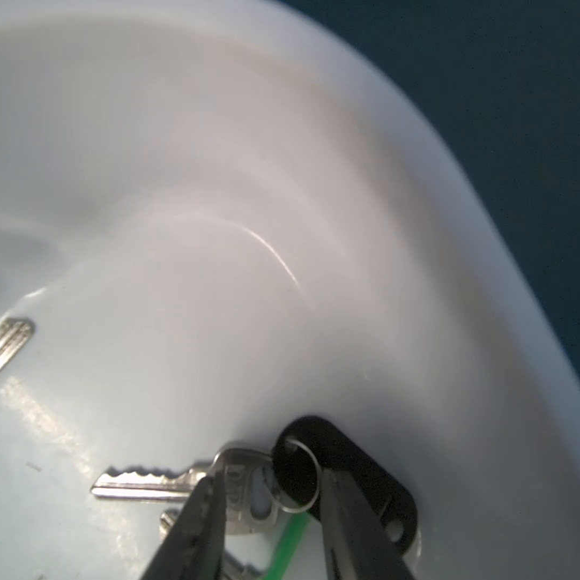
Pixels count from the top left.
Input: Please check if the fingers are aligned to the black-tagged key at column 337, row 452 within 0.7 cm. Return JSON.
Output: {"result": false}
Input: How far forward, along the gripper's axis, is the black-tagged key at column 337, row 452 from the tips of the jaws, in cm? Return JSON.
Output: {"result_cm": 0.8}
